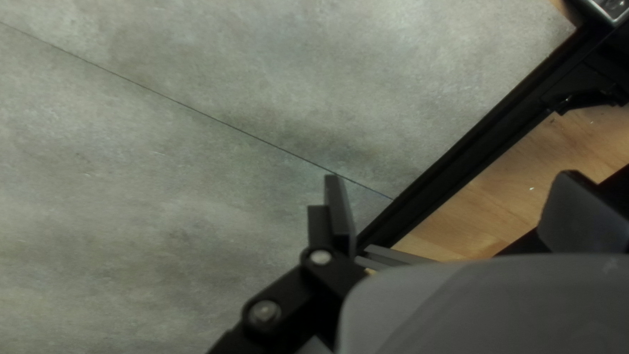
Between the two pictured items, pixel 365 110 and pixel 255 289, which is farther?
pixel 255 289

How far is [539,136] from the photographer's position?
26.4cm

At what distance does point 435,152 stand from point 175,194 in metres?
0.197

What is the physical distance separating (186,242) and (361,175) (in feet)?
0.522

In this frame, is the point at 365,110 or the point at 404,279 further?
the point at 365,110

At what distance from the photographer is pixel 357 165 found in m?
0.271

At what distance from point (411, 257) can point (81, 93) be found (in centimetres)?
27.9

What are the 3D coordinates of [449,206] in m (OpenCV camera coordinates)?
(0.114, 0.025, 0.309)

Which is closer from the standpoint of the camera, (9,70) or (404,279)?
(404,279)

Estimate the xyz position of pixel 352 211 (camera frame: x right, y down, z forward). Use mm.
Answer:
(32, 29, 304)

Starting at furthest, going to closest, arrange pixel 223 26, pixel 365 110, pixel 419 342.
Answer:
1. pixel 365 110
2. pixel 223 26
3. pixel 419 342

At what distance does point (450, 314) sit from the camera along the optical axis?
7.0 centimetres

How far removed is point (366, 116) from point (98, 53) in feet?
0.528

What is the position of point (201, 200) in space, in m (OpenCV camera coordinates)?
(-0.087, 0.018, 0.281)

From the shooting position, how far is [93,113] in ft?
0.729

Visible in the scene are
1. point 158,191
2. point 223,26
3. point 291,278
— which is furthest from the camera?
point 158,191

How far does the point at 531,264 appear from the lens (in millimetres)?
81

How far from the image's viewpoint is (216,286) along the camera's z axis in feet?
1.178

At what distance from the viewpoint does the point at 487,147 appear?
26.4 cm

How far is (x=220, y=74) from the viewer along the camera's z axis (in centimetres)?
21.4

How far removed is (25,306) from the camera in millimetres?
351

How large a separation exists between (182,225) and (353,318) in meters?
0.251

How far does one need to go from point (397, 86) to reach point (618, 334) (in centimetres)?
18.6
